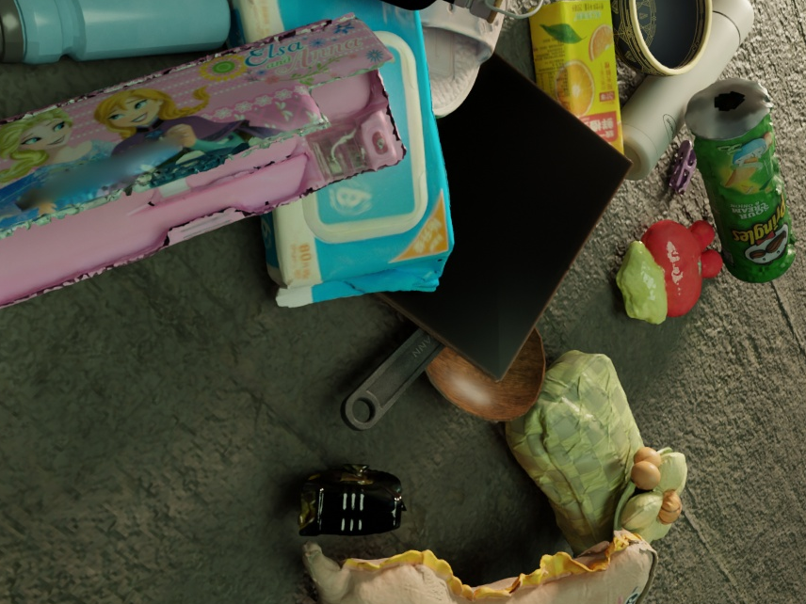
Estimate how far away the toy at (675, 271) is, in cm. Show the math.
Opposite edges: (617, 272), (720, 271)
Actual span parallel to the image plane ≈ 9.6 cm
Apparent span = sqrt((720 - 617)^2 + (272 - 271)^2) = 103 px
Focal length ≈ 860 px
Depth = focal length * actual span / apparent span = 860 * 9.6 / 103 = 80.2 cm
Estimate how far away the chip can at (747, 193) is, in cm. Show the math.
Opposite edges: (721, 80), (770, 281)
Actual span parallel to the image plane ≈ 19.1 cm
Apparent span = sqrt((770 - 721)^2 + (281 - 80)^2) = 207 px
Depth = focal length * actual span / apparent span = 860 * 19.1 / 207 = 79.4 cm
